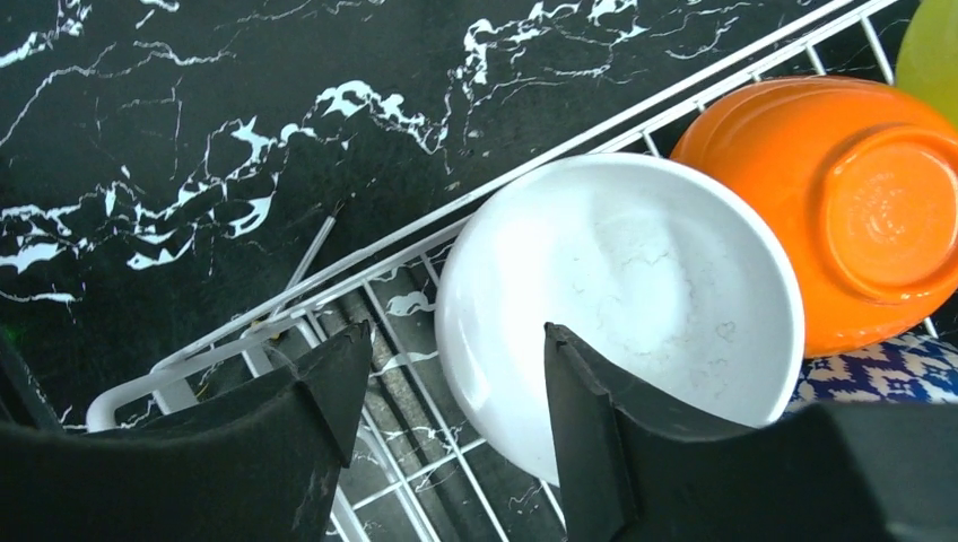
the orange bowl at (x=833, y=151) separation from fingertips ... 0.131 m
range to the white bowl at (x=673, y=318) from gripper tips ... 0.073 m
the dish rack at (x=430, y=488) offset from gripper (L/R) ... left by 0.018 m
